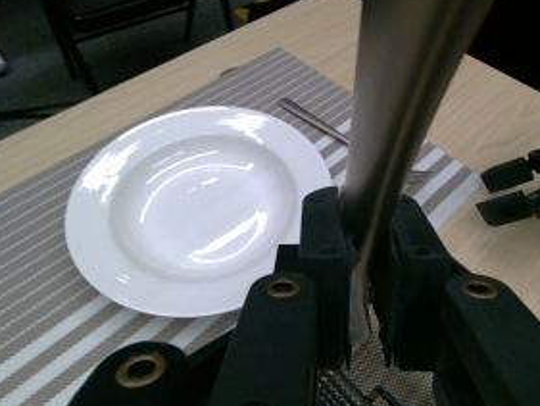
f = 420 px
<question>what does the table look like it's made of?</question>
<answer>light-coloured wood</answer>
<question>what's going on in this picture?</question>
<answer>a black robot gripper is holding a metal utensil over a table, with a white plate and a fork on a striped placemat.</answer>
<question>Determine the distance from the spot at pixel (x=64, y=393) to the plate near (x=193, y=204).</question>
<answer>Roughly 16.5cm in a straight line.</answer>
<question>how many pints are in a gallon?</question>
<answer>there are 8 pints in a gallon.</answer>
